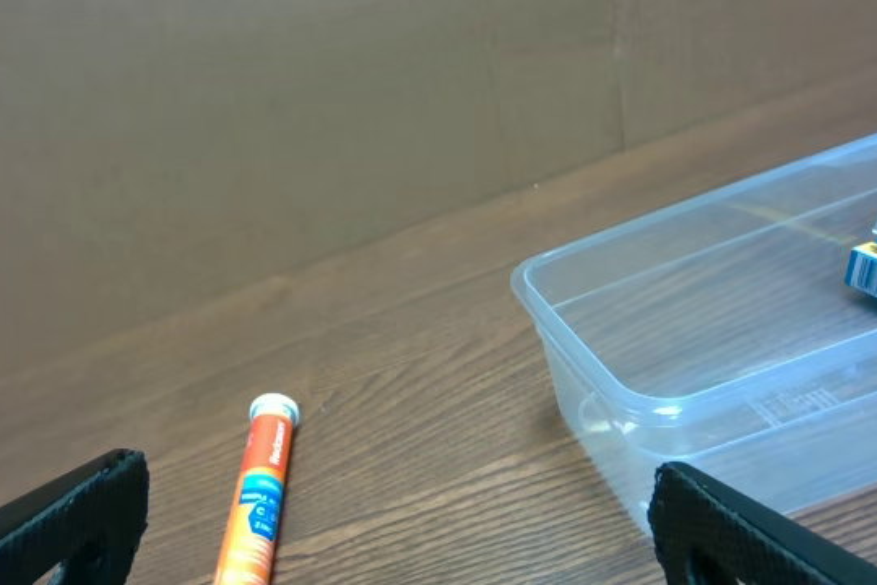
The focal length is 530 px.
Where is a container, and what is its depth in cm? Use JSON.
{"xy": [733, 364], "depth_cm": 31.2}
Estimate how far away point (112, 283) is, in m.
0.590
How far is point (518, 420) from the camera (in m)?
0.327
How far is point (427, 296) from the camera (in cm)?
48.4
